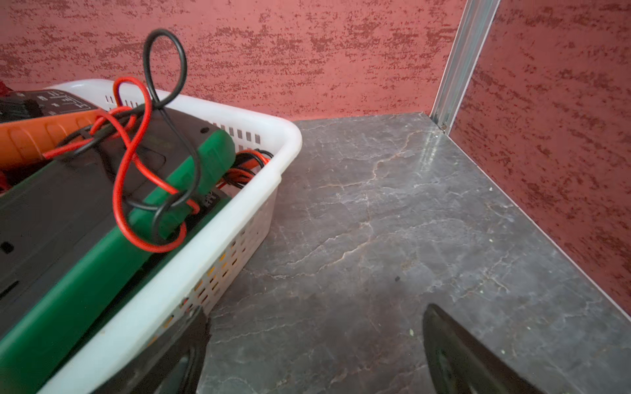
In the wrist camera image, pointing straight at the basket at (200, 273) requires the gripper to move up.
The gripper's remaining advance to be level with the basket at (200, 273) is 10 millimeters.
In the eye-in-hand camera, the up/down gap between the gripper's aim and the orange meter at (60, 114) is 63 millimeters up.
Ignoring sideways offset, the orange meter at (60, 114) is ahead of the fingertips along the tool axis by 111 millimeters.
